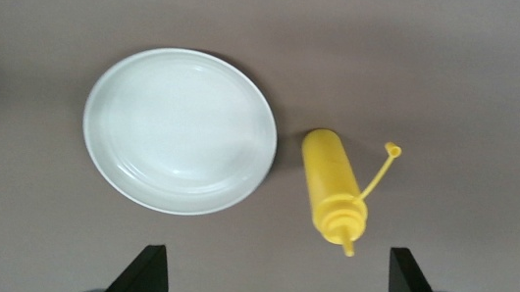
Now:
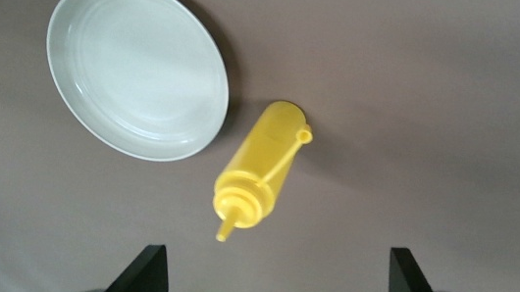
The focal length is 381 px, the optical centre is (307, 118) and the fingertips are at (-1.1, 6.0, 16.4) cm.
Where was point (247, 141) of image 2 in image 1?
[312, 170]
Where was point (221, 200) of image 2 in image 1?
[328, 224]
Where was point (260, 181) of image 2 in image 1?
[356, 199]
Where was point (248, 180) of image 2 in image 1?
[345, 201]
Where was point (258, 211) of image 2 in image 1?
[362, 223]
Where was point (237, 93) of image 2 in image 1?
[279, 130]
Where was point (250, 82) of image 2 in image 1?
[287, 118]
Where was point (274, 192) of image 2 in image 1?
[366, 205]
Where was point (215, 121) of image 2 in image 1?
[262, 160]
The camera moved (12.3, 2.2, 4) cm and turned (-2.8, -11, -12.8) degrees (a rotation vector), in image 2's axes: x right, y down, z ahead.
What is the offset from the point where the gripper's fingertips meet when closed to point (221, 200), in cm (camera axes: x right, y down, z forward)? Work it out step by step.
Same point in image 1: (328, 224)
Lens distortion: small
Without the rotation = (328, 224) rotated by (2.8, 11, 12.8) degrees = (379, 217)
Disparity in x = 379 - 221 = 158 px
Pixels from centre = 379 - 307 = 72 px
Depth = (focal length * move right - pixels from centre * move ahead) / disparity = (381 * 12.3 - 72 * 4) / 158 = (4686.3 - 288) / 158 = 4398.3 / 158 = 27.8 cm
Right of the camera = (x - centre x) * depth / focal length = (221 - 307) * 27.8 / 381 = -6.3 cm
Down from the camera = (y - centre y) * depth / focal length = (200 - 118) * 27.8 / 381 = 6.0 cm
Offset = (right, down, depth) - fingertips = (-6.3, 6.0, 27.8) - (-1.1, 6.0, 16.4) = (-5.2, 0.0, 11.4) cm
Between the fingers? no
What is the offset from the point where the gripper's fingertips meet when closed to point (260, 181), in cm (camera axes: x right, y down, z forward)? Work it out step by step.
Same point in image 1: (356, 199)
Lens distortion: small
Without the rotation = (356, 199) rotated by (2.8, 11, 12.8) degrees = (414, 200)
Disparity in x = 414 - 260 = 154 px
Pixels from centre = 414 - 307 = 107 px
Depth = (focal length * move right - pixels from centre * move ahead) / disparity = (381 * 12.3 - 107 * 4) / 154 = (4686.3 - 428) / 154 = 4258.3 / 154 = 27.7 cm
Right of the camera = (x - centre x) * depth / focal length = (260 - 307) * 27.7 / 381 = -3.4 cm
Down from the camera = (y - centre y) * depth / focal length = (181 - 118) * 27.7 / 381 = 4.6 cm
Offset = (right, down, depth) - fingertips = (-3.4, 4.6, 27.7) - (-1.1, 6.0, 16.4) = (-2.3, -1.4, 11.3) cm
Between the fingers? no
